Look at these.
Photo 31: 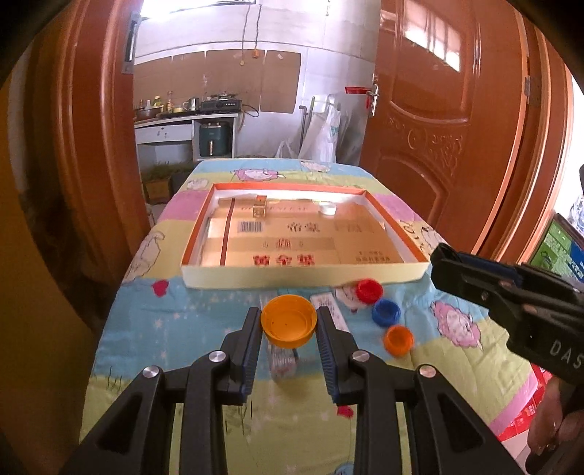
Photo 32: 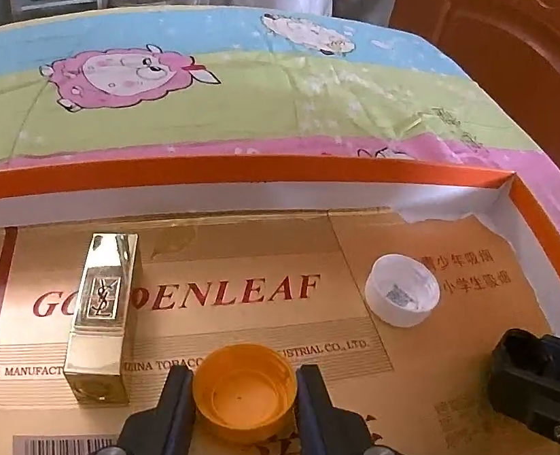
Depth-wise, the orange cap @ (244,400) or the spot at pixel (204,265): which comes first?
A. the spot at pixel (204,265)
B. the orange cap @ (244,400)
B. the orange cap @ (244,400)
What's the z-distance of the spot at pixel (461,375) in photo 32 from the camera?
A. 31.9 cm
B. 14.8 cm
B. 14.8 cm
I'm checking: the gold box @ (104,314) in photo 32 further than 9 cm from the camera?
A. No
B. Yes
B. Yes
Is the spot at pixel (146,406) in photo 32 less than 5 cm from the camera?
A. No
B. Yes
A. No
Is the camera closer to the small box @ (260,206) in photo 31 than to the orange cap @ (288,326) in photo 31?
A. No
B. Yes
A. No
